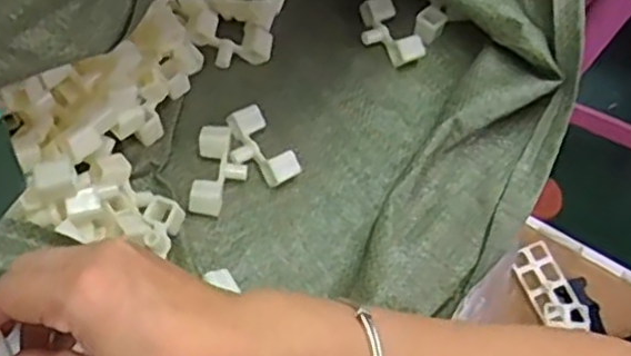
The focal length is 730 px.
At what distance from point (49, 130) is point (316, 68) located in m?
0.211

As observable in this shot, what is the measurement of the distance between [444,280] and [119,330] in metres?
0.224

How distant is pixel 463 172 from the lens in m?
0.502

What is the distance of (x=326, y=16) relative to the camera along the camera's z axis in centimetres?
58.3

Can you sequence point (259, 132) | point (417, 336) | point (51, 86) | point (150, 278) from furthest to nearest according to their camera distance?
point (259, 132)
point (51, 86)
point (417, 336)
point (150, 278)

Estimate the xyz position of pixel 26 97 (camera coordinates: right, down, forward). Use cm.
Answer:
(-17.9, -5.0, 43.6)

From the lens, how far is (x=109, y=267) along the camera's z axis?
0.977 feet

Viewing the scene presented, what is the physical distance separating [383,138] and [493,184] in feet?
0.274

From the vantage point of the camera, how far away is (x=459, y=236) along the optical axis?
472 millimetres

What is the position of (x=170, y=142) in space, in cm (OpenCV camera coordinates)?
(-10.1, -2.4, 50.5)

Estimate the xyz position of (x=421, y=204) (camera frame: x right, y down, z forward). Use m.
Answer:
(0.068, 0.017, 0.482)

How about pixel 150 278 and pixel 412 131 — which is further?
pixel 412 131

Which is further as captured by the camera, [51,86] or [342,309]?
[51,86]

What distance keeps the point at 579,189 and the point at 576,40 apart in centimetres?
92.6

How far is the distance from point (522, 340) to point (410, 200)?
14.4 cm

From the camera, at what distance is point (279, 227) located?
487mm

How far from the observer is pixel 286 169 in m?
0.492

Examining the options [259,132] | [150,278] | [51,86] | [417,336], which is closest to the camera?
[150,278]

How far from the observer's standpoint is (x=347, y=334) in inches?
13.15

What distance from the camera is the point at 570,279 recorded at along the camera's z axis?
2.944 ft

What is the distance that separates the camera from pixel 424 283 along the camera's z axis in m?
0.447

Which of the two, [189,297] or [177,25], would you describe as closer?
[189,297]

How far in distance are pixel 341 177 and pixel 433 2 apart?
16.7 centimetres
